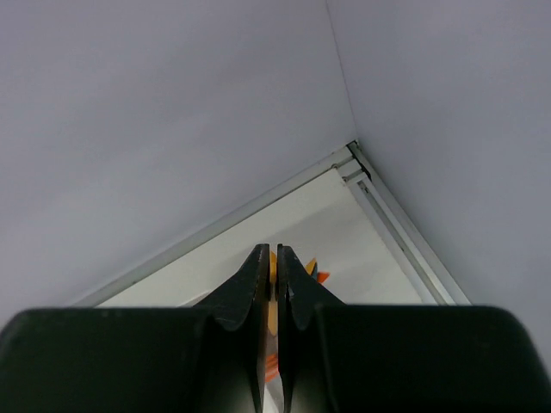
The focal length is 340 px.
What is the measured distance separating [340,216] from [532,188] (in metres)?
0.306

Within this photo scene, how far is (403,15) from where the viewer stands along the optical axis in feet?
0.760

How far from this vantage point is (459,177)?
284 mm

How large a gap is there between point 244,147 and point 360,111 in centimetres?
16.5

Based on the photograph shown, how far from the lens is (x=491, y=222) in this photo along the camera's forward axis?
0.273 meters

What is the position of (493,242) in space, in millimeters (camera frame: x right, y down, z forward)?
(189, 32, 287)

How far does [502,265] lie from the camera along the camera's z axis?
0.962 feet

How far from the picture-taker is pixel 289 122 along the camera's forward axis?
1.538 ft

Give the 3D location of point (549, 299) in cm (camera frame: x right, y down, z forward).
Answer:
(20.8, 7.1, 25.2)

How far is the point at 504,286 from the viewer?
0.312 metres

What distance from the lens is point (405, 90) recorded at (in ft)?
0.955

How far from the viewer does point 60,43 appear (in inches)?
11.20

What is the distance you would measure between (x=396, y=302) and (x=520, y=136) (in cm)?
29.2

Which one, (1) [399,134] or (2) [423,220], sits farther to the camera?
(2) [423,220]

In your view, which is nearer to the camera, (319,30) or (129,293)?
(319,30)

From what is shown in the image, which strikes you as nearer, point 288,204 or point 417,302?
point 417,302

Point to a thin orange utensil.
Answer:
[272,301]

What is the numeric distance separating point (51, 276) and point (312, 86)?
0.495 m
